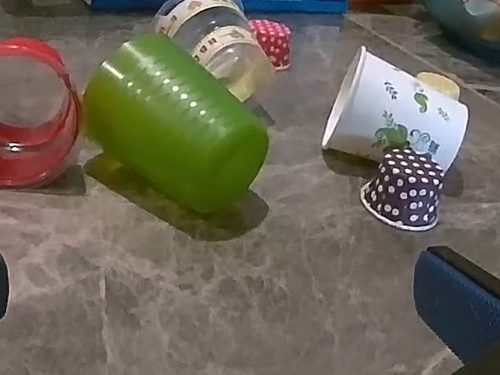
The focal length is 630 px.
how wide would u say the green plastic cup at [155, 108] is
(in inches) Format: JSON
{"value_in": 2.5}
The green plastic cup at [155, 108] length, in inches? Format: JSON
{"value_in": 3.9}
